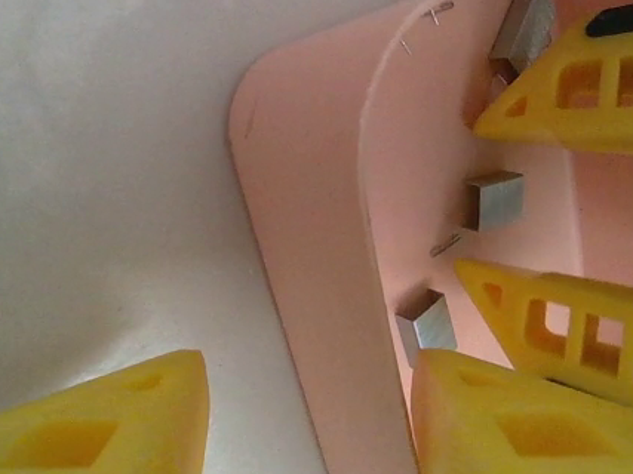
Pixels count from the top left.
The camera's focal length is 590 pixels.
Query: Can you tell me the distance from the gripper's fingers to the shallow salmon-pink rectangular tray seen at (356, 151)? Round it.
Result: 0.04 m
